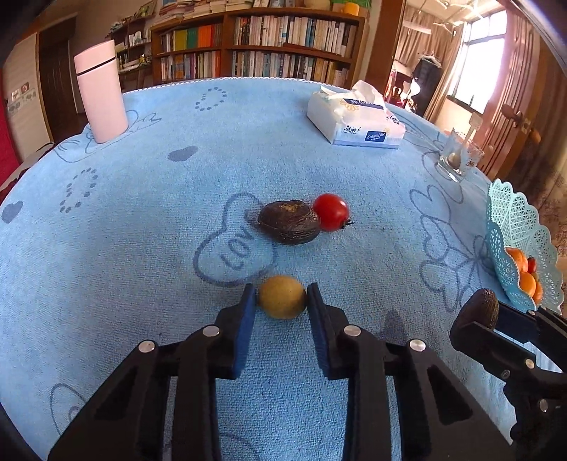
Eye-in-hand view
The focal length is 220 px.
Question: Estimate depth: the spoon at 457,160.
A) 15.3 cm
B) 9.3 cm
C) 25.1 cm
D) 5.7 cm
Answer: C

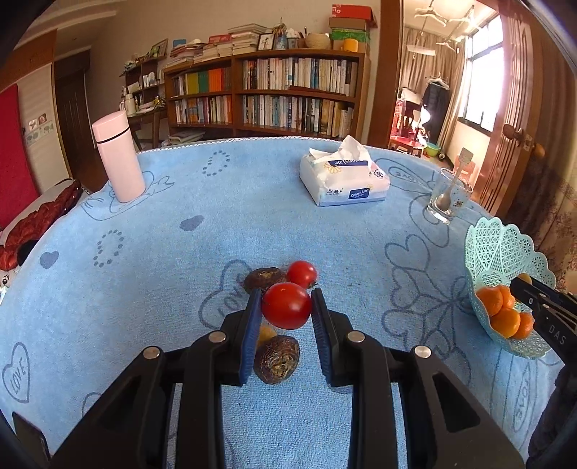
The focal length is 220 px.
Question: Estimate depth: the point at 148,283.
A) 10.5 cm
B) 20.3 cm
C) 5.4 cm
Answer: B

